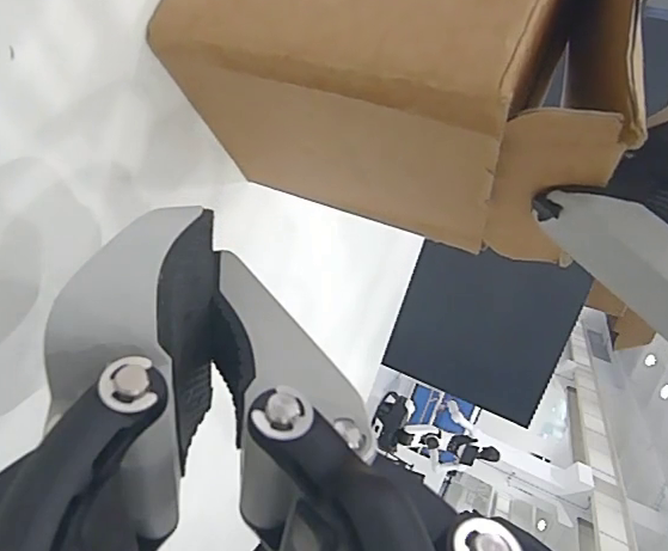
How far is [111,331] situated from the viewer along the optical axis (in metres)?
0.081

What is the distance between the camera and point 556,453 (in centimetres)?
650.2

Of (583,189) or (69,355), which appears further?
(583,189)

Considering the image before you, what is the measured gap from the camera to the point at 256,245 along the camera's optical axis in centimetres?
22.8

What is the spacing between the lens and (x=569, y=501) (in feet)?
19.892

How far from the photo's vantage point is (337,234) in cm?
33.2

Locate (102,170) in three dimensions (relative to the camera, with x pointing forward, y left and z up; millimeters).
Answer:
(126, 54, 25)

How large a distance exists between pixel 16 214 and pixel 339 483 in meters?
0.081

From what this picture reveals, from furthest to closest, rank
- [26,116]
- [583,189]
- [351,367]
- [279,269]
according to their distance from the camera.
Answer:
[351,367], [279,269], [583,189], [26,116]

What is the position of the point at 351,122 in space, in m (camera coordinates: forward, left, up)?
(0.125, -0.004, 0.033)

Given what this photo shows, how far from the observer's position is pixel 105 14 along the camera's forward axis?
11.3cm

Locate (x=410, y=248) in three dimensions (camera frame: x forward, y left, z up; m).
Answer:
(0.551, -0.068, 0.025)

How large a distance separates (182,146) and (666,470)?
7.440 meters

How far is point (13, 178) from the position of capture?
10.3cm

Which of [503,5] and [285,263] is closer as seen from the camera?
[503,5]

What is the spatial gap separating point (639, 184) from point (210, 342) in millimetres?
102

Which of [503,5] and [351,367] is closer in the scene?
[503,5]

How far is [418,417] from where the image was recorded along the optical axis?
690.2 centimetres

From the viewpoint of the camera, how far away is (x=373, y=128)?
0.405 feet

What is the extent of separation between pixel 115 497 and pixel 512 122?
9.5 cm

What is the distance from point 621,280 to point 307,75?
0.254 ft

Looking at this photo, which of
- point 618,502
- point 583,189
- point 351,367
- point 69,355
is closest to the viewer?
point 69,355
